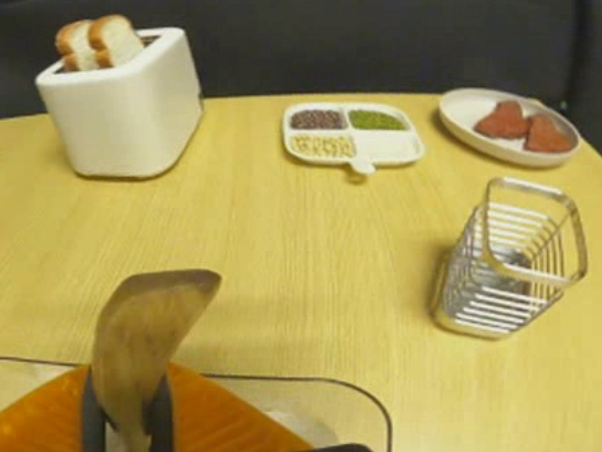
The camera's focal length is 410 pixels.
3D dist the spot at 65,399 to the wooden table at pixel 307,252 - 0.254 meters
nearest to cam (the wooden table at pixel 307,252|the divided dish at pixel 351,133) - the wooden table
the spot at 65,399 depth estimate - 0.098 meters
the spot at 128,10/the white toaster at pixel 128,103 closer to camera - the white toaster at pixel 128,103
dist the white toaster at pixel 128,103 to the divided dish at pixel 351,133 - 0.267 meters
deeper of the spot at 7,415 and the spot at 20,250 - the spot at 20,250
